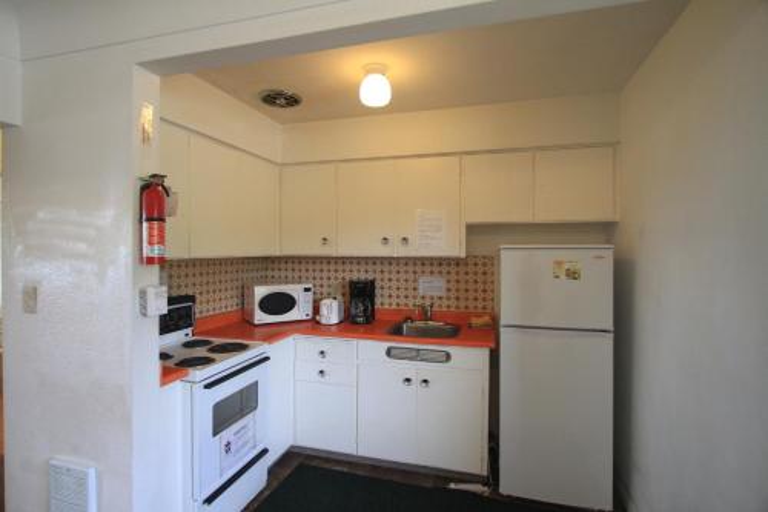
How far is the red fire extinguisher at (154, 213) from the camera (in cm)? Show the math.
Edges: (154, 174), (154, 264)
Actual span ≈ 33.3 cm
Apparent span = 264 - 174 = 90 px
Focal length ≈ 400 px
Distance = focal length × actual span / apparent span = 400 × 33.3 / 90 = 148.0 cm
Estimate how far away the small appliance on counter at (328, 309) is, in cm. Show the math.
Edges: (315, 317), (344, 317)
Actual span ≈ 20.1 cm
Apparent span = 344 - 315 = 29 px
Distance = focal length × actual span / apparent span = 400 × 20.1 / 29 = 277.2 cm
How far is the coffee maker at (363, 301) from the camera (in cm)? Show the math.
Edges: (361, 278), (361, 324)
Actual span ≈ 33.3 cm
Apparent span = 324 - 278 = 46 px
Distance = focal length × actual span / apparent span = 400 × 33.3 / 46 = 289.6 cm
